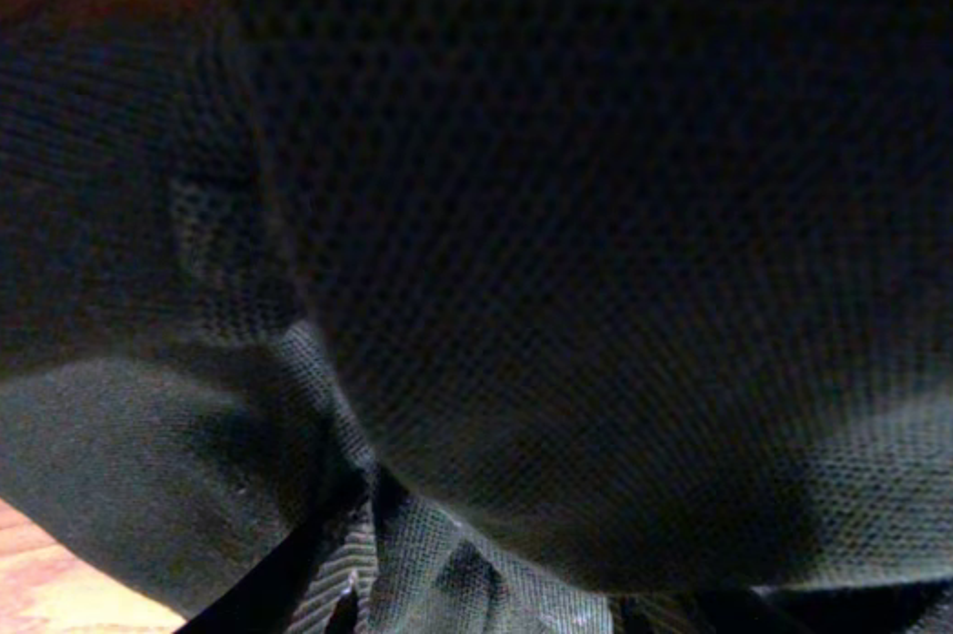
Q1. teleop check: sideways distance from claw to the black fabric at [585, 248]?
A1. About 1.0 cm right, I think.

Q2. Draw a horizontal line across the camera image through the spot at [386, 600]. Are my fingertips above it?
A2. Yes.

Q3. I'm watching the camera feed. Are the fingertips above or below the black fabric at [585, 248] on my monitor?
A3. The fingertips appear below the black fabric at [585, 248] in the camera image.

